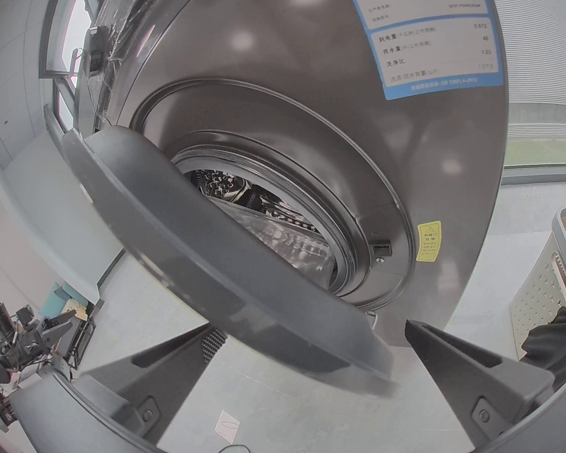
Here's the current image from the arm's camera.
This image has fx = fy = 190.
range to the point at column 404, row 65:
6.5 centimeters
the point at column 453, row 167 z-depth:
8.8 centimeters
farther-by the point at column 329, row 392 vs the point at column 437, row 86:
37.2 centimeters
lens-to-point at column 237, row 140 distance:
15.5 centimeters
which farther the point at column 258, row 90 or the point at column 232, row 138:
The point at column 232, row 138
